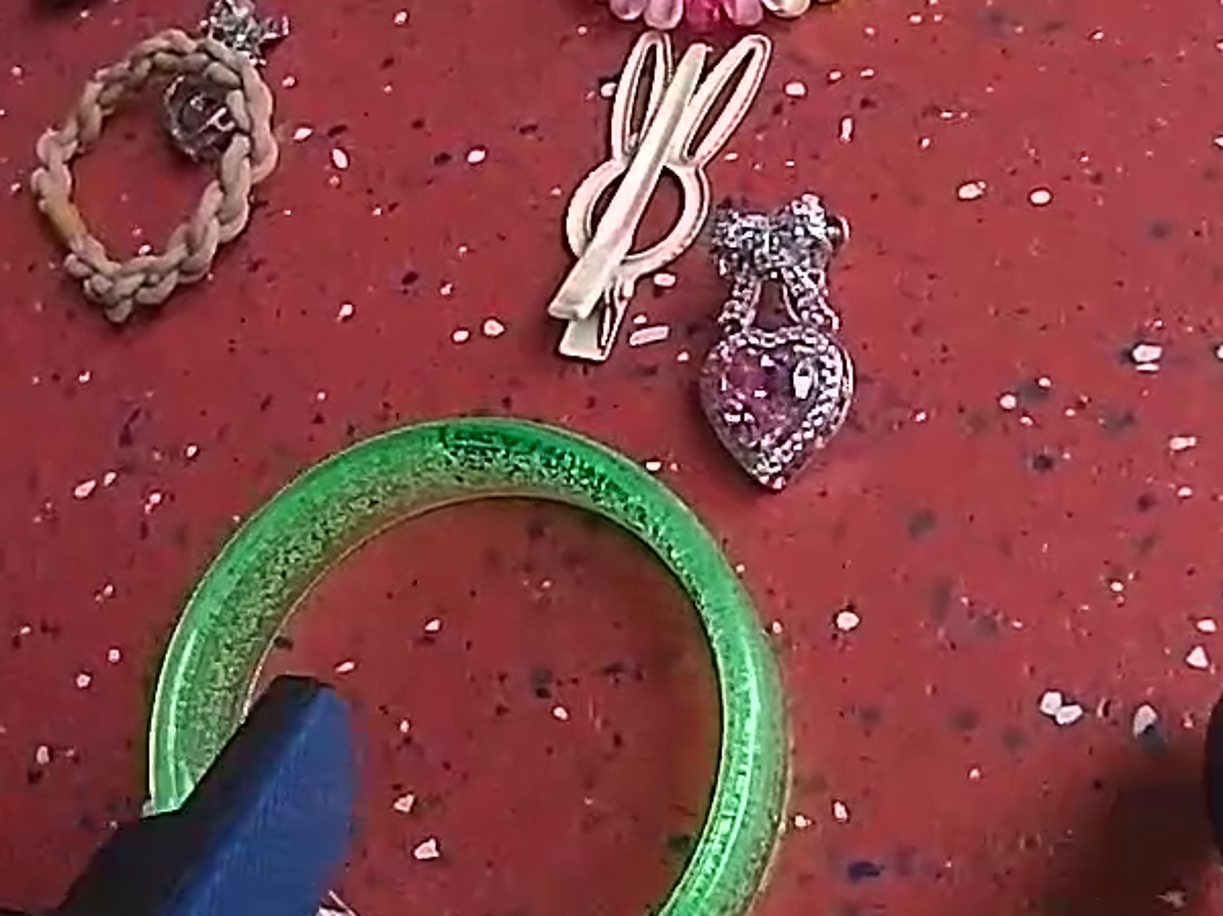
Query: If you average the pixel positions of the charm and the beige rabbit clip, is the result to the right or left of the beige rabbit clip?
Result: Left
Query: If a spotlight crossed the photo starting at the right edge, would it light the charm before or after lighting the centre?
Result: After
